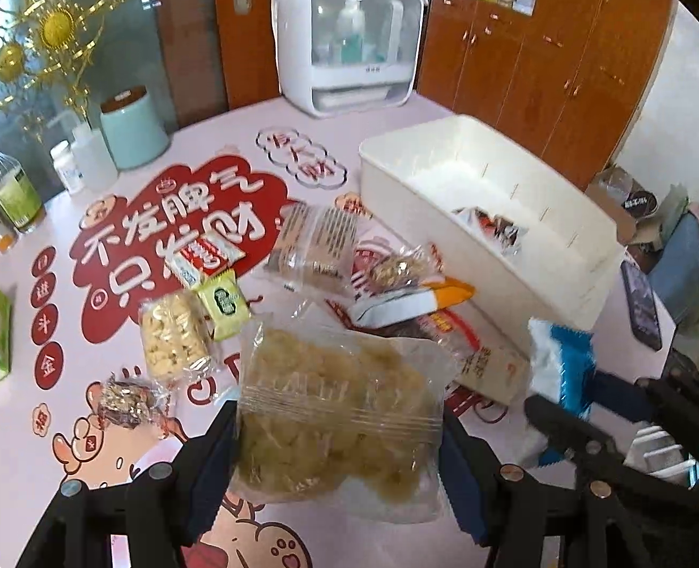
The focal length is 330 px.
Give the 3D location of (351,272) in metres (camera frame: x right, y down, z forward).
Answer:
(0.002, -0.012, 0.345)

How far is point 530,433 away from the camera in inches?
5.29

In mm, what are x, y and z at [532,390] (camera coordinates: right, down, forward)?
(93, 50, 140)

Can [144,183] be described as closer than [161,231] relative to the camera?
No

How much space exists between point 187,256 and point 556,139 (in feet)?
6.345

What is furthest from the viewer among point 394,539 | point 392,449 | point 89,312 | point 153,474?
point 89,312

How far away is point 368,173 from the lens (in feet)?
1.204

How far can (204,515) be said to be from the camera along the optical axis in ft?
0.197

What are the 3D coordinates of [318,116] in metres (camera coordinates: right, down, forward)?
(-0.055, -0.325, 0.573)

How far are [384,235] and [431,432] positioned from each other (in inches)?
12.47

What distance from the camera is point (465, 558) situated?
0.191 meters

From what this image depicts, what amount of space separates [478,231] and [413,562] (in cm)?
32.1

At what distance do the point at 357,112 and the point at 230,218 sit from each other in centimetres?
37.7

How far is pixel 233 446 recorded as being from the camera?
3.34 inches

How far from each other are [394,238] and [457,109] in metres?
2.023

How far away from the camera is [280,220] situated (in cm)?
40.1

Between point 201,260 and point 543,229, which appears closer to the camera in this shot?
point 201,260

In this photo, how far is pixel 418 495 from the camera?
9.3cm

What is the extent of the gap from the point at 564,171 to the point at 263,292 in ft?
6.238

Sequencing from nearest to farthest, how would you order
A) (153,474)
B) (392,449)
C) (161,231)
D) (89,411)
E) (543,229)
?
(153,474) < (392,449) < (89,411) < (161,231) < (543,229)

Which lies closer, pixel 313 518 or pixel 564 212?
pixel 313 518

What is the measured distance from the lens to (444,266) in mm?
350

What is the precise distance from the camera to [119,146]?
426 millimetres
